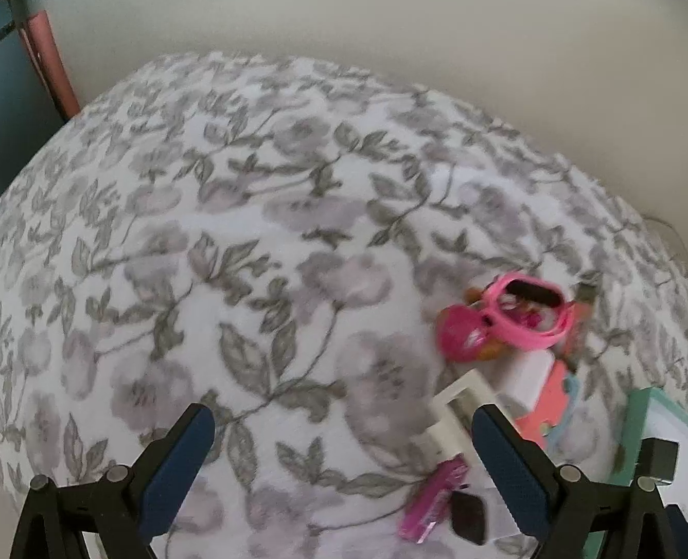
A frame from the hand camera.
The distance from the camera to the pink plastic wristband @ (527, 311) is 0.188 meters.
The point at (458, 289) appears at a camera distance of 0.227 meters.
Seen from the camera, the point at (462, 337) lies at a depth of 0.177 meters.
From where the picture was taken, the floral-covered bed @ (240, 272) is about 0.226 meters away.
Looking at the point at (547, 260) and the point at (604, 396), the camera sits closer to the point at (604, 396).
The image puts the point at (313, 102) at a depth of 0.342 meters.
Relative to the camera, the point at (358, 548) sits at a depth of 0.141 meters.
The distance of the point at (458, 289) from the point at (358, 548) is about 0.193 meters.
